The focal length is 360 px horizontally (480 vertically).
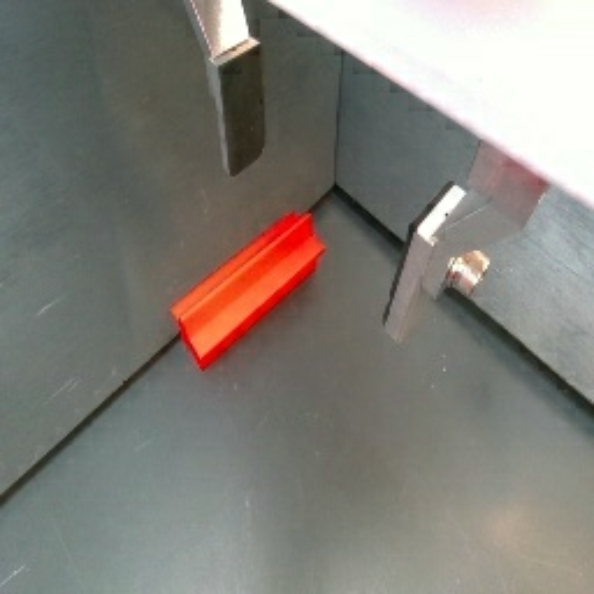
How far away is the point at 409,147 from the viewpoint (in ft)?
0.88

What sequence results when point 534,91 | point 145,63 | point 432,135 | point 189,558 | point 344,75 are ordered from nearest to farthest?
point 534,91
point 189,558
point 145,63
point 432,135
point 344,75

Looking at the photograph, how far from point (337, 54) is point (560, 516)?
0.28 metres

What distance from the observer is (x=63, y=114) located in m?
0.19

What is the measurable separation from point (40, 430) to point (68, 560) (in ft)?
0.17

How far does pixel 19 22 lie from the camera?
0.18 metres

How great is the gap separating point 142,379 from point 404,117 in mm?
229

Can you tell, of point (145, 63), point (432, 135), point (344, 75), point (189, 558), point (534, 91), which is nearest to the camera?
point (534, 91)

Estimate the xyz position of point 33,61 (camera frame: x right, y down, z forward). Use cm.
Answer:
(-12.9, -9.0, 18.1)

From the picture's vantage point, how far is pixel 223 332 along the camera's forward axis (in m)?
0.22

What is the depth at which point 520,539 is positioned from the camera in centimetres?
19.2

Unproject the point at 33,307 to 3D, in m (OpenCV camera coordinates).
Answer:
(-0.134, 0.003, 0.188)

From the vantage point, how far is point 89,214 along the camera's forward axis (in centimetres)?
19.9

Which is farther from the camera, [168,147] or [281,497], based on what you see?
[168,147]

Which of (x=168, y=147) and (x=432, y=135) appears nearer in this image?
(x=168, y=147)

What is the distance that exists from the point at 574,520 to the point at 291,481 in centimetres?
15.6

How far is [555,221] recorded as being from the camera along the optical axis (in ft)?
0.74

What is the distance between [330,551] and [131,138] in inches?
8.00

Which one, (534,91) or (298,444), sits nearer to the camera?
(534,91)

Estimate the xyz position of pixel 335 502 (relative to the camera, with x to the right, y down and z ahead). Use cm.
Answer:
(2.5, 8.3, 19.8)

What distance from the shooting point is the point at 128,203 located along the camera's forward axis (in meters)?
0.21

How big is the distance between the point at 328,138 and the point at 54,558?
267 millimetres

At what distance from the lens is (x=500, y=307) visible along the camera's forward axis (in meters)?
0.24
